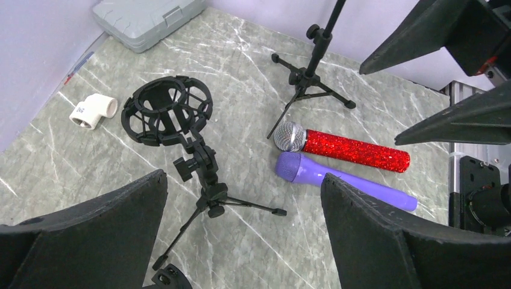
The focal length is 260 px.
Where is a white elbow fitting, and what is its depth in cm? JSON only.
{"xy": [98, 106], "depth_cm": 41.2}
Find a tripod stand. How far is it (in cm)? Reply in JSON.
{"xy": [304, 78], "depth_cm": 43.6}
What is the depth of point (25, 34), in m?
0.384
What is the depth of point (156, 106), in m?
0.261
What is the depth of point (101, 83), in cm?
46.4
